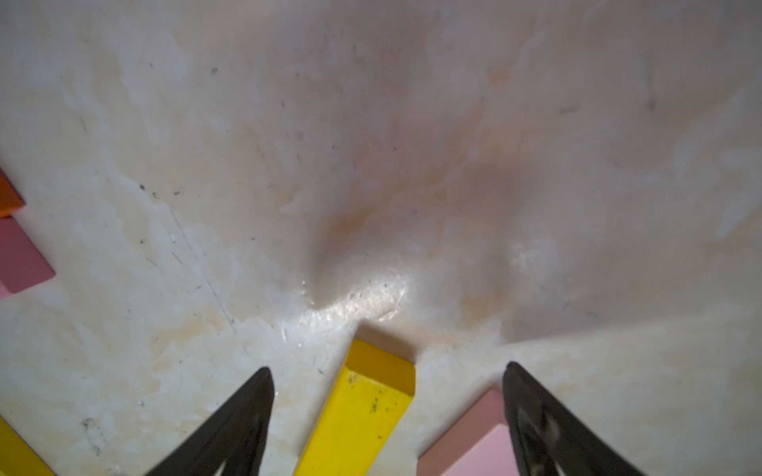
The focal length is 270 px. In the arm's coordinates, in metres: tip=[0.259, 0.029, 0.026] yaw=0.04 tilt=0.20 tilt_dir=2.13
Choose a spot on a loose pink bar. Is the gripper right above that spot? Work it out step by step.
Loose pink bar: pixel (474, 436)
Spot straight below the gripper: (385, 368)
Gap right in the picture ≈ 0.036 m
Gap up in the picture ≈ -0.026 m
Picture right, in the arm's axes = (cos(yaw), sin(yaw)) = (cos(0.04), sin(0.04)) = (0.999, 0.040)
Picture up, in the arm's axes = (-sin(yaw), cos(yaw)) = (-0.040, 0.999)
Move = gap right * picture right + gap up * picture up = 0.036 * (0.999, 0.040) + (-0.026) * (-0.040, 0.999) = (0.037, -0.025) m
New position = tip + move = (0.259, 0.029) + (0.037, -0.025) = (0.296, 0.004) m
Distance to move = sqrt(0.037^2 + (-0.025)^2) = 0.045 m
Lined up (within 0.02 m)? 0.045 >= 0.02, so no
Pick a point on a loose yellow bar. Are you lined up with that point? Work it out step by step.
Loose yellow bar: pixel (362, 416)
Spot straight below the gripper: (385, 368)
Gap right in the picture ≈ -0.009 m
Gap up in the picture ≈ -0.020 m
Picture right, in the arm's axes = (cos(yaw), sin(yaw)) = (cos(0.04), sin(0.04)) = (0.999, 0.040)
Picture up, in the arm's axes = (-sin(yaw), cos(yaw)) = (-0.040, 0.999)
Move = gap right * picture right + gap up * picture up = -0.009 * (0.999, 0.040) + (-0.020) * (-0.040, 0.999) = (-0.008, -0.020) m
New position = tip + move = (0.259, 0.029) + (-0.008, -0.020) = (0.251, 0.009) m
Distance to move = sqrt((-0.008)^2 + (-0.020)^2) = 0.022 m
Lined up (within 0.02 m)? 0.022 >= 0.02, so no
